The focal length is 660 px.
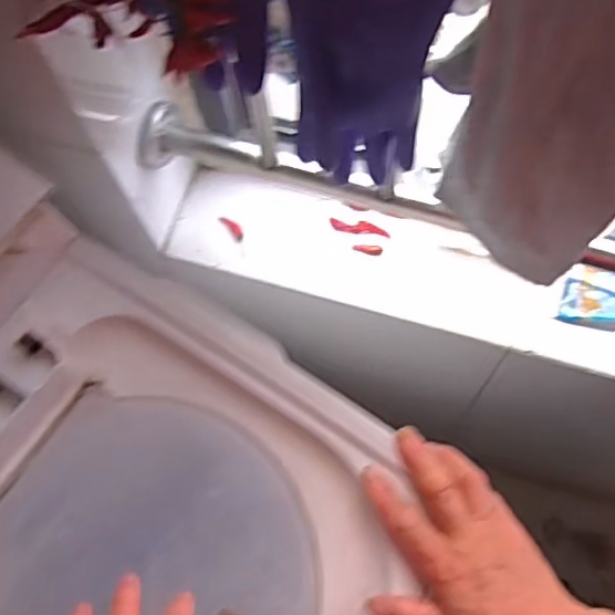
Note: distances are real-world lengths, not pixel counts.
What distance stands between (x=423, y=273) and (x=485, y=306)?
80 millimetres

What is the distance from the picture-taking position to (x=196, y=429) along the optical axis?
0.479m

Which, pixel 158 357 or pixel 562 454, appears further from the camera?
pixel 562 454

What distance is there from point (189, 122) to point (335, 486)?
0.472m

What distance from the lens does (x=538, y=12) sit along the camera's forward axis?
13.63 inches

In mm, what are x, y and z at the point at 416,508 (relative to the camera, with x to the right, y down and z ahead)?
(72, 130, 434)

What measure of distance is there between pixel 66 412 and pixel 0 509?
74 mm

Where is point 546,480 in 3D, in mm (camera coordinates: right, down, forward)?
(482, 345, 1309)

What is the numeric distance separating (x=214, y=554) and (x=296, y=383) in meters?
0.124

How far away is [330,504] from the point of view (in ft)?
1.507

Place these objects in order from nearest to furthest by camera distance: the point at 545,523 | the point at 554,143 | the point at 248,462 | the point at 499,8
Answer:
the point at 499,8
the point at 554,143
the point at 248,462
the point at 545,523

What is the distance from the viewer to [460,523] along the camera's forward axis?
1.388 ft

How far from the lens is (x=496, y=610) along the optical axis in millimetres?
388

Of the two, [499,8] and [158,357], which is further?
[158,357]

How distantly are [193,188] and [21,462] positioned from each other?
418mm

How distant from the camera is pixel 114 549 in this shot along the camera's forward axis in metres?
0.451

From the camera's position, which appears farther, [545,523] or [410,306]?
[545,523]

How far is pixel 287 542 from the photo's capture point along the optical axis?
458 millimetres

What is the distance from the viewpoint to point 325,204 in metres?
0.795

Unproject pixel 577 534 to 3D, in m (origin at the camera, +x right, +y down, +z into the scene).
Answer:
(0.515, 0.430, 1.241)

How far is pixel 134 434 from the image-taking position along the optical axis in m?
0.480

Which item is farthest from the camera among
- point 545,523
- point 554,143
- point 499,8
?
point 545,523

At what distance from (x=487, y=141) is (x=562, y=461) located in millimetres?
1025
